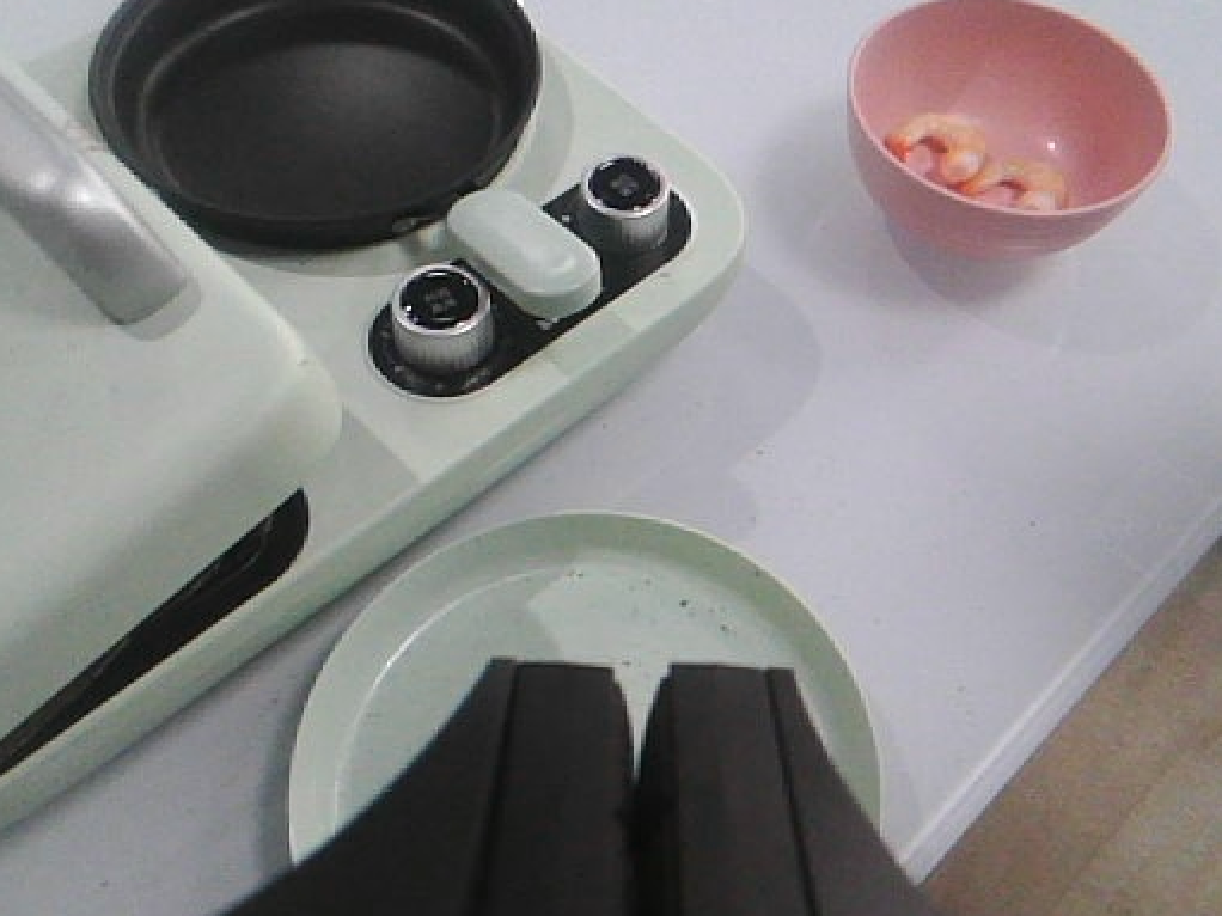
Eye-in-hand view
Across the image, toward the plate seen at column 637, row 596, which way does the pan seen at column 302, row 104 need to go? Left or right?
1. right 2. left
1.
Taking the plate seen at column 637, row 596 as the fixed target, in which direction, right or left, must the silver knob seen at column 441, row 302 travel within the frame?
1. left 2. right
2.
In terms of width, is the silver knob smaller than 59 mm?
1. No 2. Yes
2.
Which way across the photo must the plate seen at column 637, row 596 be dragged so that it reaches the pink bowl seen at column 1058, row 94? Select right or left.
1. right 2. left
1.
